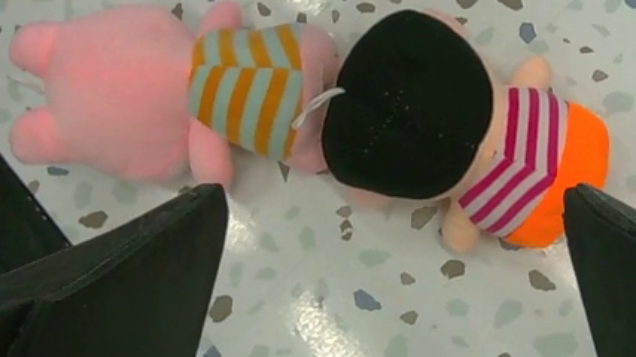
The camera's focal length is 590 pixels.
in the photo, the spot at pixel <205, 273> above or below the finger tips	Below.
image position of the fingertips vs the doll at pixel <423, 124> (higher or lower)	Lower.
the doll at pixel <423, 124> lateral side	Right.
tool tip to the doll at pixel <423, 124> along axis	12 cm.
